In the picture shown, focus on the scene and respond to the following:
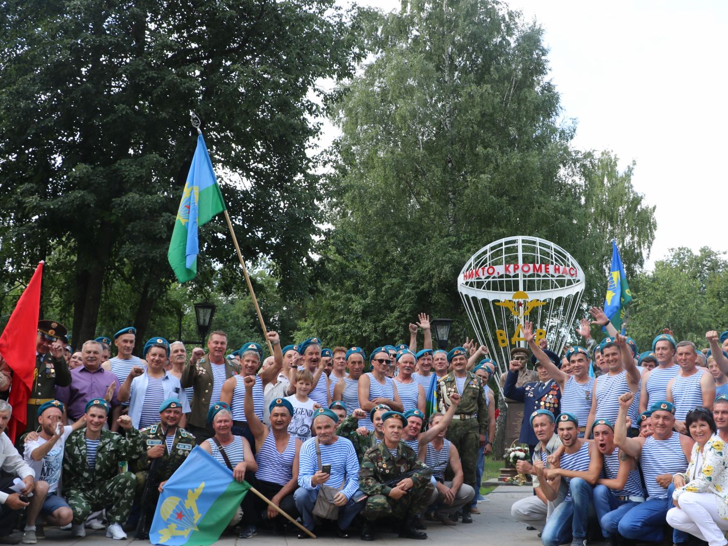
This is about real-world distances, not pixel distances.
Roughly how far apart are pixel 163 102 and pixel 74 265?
6.00 metres

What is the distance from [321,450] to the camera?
8.84 m

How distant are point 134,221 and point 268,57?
5250 mm

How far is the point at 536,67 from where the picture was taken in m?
34.2

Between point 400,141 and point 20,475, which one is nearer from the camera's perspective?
point 20,475

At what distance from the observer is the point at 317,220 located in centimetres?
2344

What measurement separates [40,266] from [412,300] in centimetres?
2493

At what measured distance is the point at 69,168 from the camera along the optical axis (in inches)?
847

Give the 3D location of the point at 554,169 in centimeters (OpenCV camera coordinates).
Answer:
(729, -397, 3274)

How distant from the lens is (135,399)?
30.9 feet

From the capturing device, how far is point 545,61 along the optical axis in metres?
34.4

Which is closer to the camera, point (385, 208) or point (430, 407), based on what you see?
point (430, 407)

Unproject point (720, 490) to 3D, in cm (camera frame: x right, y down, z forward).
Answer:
(304, 186, 725)

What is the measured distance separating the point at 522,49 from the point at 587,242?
8.14m

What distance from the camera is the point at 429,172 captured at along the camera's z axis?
33036mm

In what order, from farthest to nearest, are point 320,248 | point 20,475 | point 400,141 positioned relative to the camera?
1. point 400,141
2. point 320,248
3. point 20,475

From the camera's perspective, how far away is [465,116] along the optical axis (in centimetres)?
3283

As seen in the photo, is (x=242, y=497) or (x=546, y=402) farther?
(x=546, y=402)

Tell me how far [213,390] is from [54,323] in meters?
2.12

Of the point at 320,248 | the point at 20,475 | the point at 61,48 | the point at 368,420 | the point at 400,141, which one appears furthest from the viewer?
the point at 400,141

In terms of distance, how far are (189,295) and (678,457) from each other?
18394 mm

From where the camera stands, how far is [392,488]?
8.72 metres

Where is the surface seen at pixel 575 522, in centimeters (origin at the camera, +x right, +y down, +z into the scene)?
(201, 237, 816)
